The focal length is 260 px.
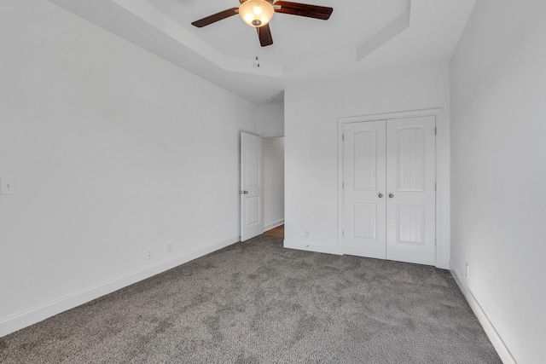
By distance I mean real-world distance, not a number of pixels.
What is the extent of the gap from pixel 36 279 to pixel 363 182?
366 centimetres

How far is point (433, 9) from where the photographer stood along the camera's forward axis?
224cm

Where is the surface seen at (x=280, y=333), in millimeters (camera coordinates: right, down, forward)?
(53, 1117, 1892)

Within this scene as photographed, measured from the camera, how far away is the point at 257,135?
201 inches

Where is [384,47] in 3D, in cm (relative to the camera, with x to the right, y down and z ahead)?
(124, -150, 285)

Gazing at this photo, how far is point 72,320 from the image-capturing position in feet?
6.82

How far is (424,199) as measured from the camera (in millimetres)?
3348

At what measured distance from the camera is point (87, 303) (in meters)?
2.36

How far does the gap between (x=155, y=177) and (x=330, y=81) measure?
9.14ft

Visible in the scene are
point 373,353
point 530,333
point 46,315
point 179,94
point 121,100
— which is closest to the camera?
point 530,333

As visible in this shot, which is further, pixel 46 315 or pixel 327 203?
pixel 327 203

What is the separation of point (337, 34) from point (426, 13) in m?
0.90

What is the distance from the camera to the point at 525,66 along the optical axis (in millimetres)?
1354

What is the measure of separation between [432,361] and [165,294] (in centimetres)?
226

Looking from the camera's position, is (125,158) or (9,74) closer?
(9,74)

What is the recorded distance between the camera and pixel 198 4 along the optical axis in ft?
7.82

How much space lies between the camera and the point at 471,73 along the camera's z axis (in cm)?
230

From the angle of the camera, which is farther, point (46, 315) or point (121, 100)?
point (121, 100)

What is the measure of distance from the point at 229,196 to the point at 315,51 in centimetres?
256

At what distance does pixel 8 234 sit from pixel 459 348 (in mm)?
3328

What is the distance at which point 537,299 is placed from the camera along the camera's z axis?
49.4 inches

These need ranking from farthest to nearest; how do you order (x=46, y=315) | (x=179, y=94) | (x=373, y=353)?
(x=179, y=94)
(x=46, y=315)
(x=373, y=353)

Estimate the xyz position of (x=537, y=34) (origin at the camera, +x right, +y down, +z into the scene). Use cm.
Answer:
(128, -71, 124)
